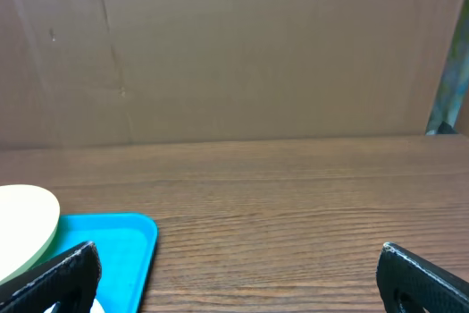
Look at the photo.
<question>How far is the turquoise tray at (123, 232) in front of your fingers, counting only the direction they point, in metres? Reply in plain English.</question>
<answer>Estimated 0.216 meters.</answer>
<question>Left/right offset of the turquoise tray with respect to the end effector, in metres? Reply in plain English.</question>
<answer>For the turquoise tray: 0.144 meters to the left.</answer>
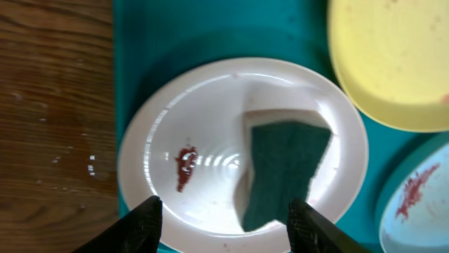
<question>How far is the turquoise tray at (178, 34) in front of your fingers, counting only the direction they point, in metres? Reply in plain English.</question>
<answer>Estimated 0.087 meters.</answer>
<question>Left/right offset of the turquoise tray at (178, 34) with respect to the end effector, in metres? Reply in plain English.</question>
<answer>For the turquoise tray at (178, 34): 0.030 meters to the left.</answer>
